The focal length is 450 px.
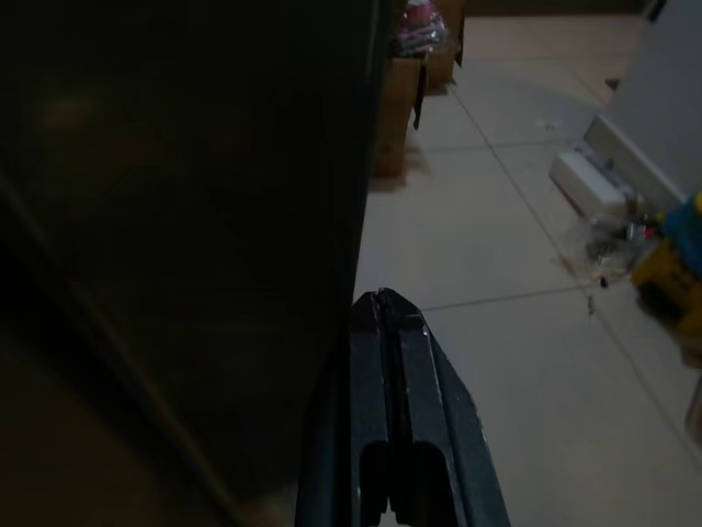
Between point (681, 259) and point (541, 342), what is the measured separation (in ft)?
1.110

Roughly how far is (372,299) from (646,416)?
3.288ft

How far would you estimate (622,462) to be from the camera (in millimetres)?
812

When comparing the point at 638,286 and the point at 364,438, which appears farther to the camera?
the point at 638,286

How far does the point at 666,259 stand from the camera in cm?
98.3

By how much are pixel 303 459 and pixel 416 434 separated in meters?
0.017

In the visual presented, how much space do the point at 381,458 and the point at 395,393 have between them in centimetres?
1.1

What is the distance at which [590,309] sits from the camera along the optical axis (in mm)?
1020

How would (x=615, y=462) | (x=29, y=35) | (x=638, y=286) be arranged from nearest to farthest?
(x=29, y=35) → (x=615, y=462) → (x=638, y=286)

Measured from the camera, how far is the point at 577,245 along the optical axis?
1.140 m

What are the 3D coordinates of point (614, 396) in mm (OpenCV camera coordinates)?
(516, 269, 888)

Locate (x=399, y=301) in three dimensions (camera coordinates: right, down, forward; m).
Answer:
(0.009, 0.008, 0.093)

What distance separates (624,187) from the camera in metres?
1.158

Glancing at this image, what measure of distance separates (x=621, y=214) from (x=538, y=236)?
21.6 centimetres

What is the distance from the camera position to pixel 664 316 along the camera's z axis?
101.9 cm

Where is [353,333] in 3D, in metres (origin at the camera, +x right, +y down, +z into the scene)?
(0.000, 0.013, 0.082)

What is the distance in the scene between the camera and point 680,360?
3.138 ft

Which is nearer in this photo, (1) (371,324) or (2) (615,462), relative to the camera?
(1) (371,324)

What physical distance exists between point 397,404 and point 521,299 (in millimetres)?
1014

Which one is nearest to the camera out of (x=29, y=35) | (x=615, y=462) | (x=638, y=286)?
(x=29, y=35)

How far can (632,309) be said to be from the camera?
103.5 cm

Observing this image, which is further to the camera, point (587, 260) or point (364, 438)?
point (587, 260)

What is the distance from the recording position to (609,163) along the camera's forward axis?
3.924ft
